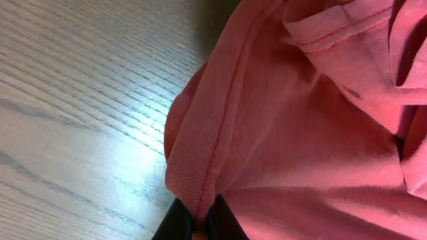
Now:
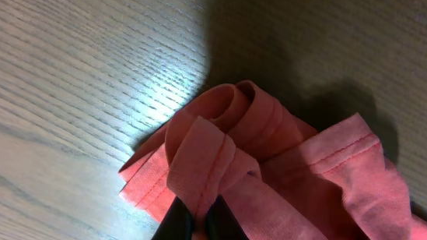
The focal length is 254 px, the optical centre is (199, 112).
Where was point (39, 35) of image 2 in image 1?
[48, 17]
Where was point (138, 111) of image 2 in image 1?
[133, 82]
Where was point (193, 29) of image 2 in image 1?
[178, 8]
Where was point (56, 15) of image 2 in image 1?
[64, 0]
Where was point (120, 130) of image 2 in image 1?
[118, 100]
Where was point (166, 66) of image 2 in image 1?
[157, 40]
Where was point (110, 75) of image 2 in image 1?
[109, 50]
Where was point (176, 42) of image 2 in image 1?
[165, 19]
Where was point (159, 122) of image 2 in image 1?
[152, 91]
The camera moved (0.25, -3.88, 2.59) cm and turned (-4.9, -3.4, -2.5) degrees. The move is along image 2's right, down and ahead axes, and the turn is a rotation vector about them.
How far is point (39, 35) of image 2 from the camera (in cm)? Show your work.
In image 1: (48, 17)
Lens distortion: small
Corrected for the turn = (48, 17) rotated by (4.9, 3.4, 2.5) degrees = (67, -11)
Shift in y = -11 − 35 = -46 px
Pixels from centre = -11 − 112 = -123 px
Depth = (focal length × move down − pixels from centre × move ahead) ÷ shift = (254 × (-3.88) − (-123) × 2.59) ÷ (-46) = (-985.52 − (-318.57)) ÷ (-46) = -666.95 ÷ (-46) = 14.5 cm
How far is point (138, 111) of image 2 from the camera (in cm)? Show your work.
In image 1: (133, 82)
Lens distortion: small
Corrected for the turn = (133, 82) rotated by (4.9, 3.4, 2.5) degrees = (150, 58)
Shift in y = 58 − 111 = -53 px
Pixels from centre = 58 − 112 = -54 px
Depth = (focal length × move down − pixels from centre × move ahead) ÷ shift = (254 × (-3.88) − (-54) × 2.59) ÷ (-53) = (-985.52 − (-139.86)) ÷ (-53) = -845.66 ÷ (-53) = 16.0 cm
